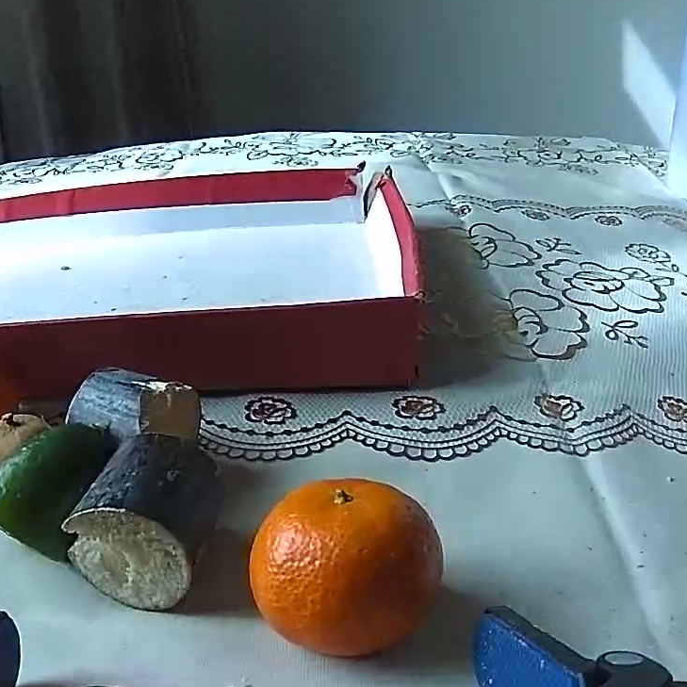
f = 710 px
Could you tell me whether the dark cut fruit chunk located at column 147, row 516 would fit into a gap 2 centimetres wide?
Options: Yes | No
No
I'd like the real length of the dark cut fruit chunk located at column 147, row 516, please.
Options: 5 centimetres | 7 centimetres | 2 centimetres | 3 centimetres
5 centimetres
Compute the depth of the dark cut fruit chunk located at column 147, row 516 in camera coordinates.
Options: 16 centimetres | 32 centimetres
16 centimetres
